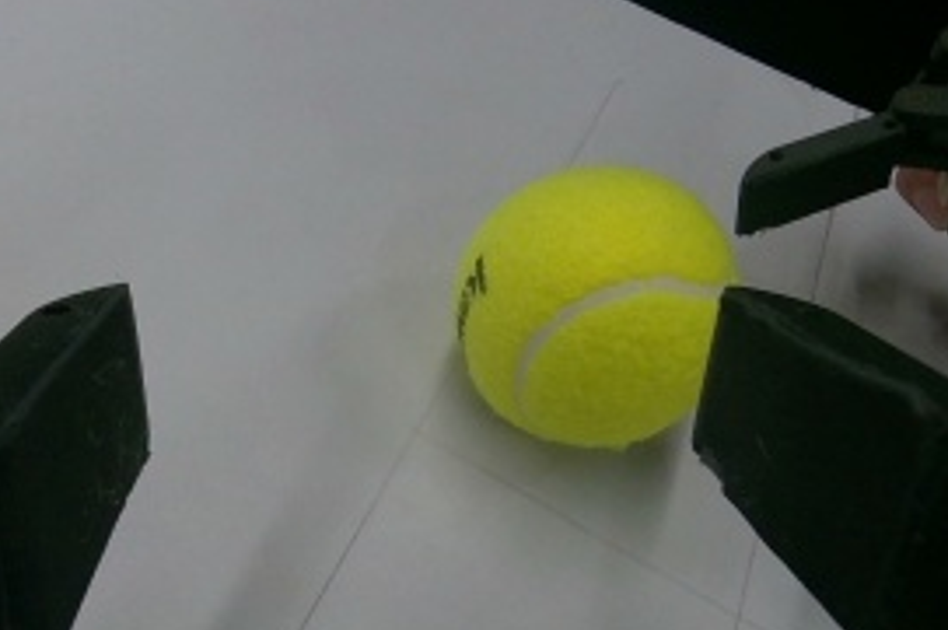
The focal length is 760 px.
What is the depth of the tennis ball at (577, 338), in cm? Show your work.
Physical size ≈ 6.3 cm
Edge pixels: (546, 438), (631, 168)
Size in the image = sqrt((631 - 546)^2 + (438 - 168)^2) = 283 px
Depth = focal length * physical size / size in the image = 760 * 6.3 / 283 = 16.9 cm
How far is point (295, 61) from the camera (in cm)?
26.3
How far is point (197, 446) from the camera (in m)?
0.181
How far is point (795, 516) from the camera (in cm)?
8.8
